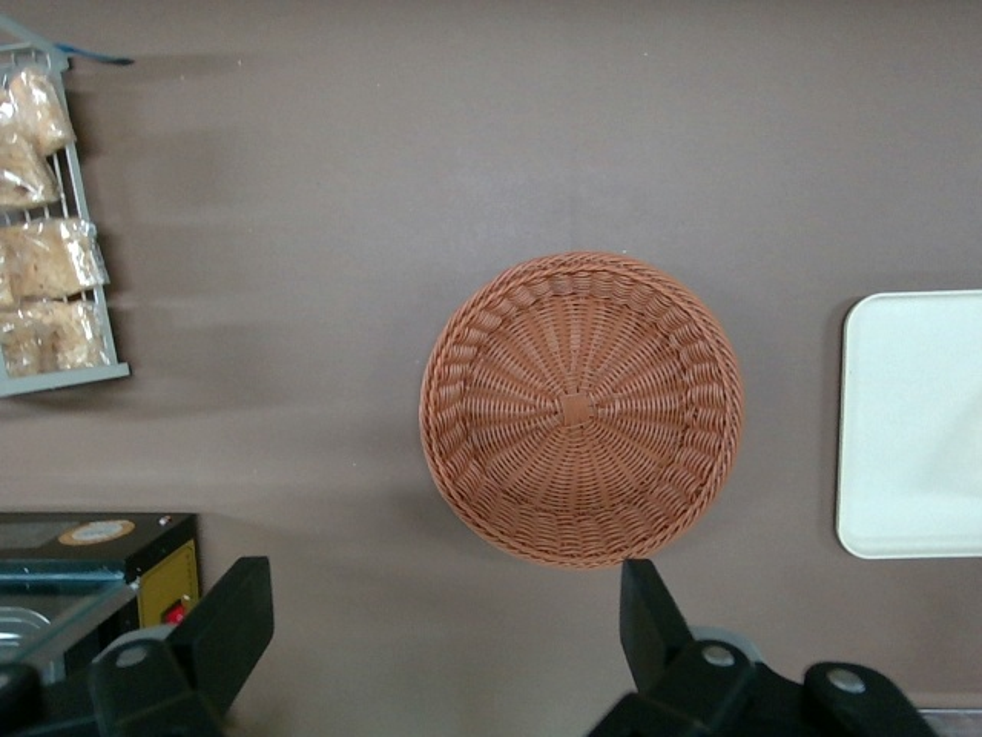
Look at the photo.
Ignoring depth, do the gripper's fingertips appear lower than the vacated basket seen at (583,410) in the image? yes
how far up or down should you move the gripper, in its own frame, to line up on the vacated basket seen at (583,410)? 50 mm down
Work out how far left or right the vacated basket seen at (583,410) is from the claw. 100 mm to the right
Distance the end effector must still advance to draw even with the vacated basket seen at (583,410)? 412 mm
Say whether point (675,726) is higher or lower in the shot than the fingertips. lower
